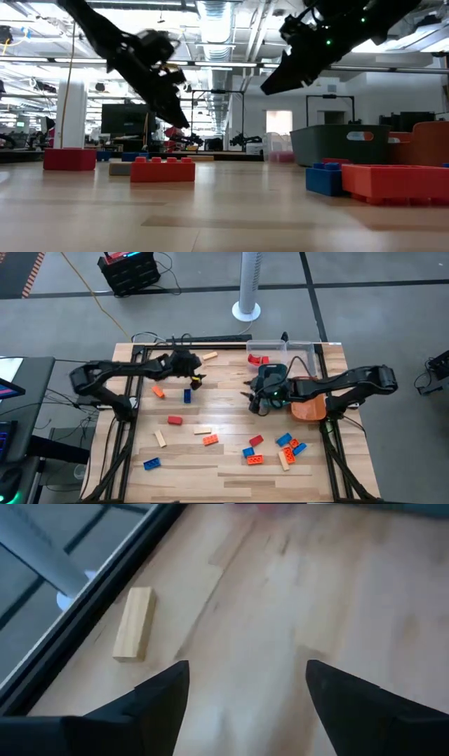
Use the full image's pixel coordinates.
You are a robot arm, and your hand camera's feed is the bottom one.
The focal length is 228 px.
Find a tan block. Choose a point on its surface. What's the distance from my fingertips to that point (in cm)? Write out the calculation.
Where the fingertips would meet: at (247, 672), depth ≈ 11.0 cm
Tan block: at (134, 623), depth ≈ 21.6 cm
Forward = object depth − fingertip depth = 21.6 − 11.0 = 10.6 cm
Right of the fingertips ≈ -9.8 cm
Down from the fingertips ≈ -2.7 cm
Straight-line distance = √(forward² + right² + down²) = √(10.6² + (-9.8)² + (-2.7)²) = 14.7 cm
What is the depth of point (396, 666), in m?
0.192
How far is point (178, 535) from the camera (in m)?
0.285
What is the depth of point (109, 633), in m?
0.229
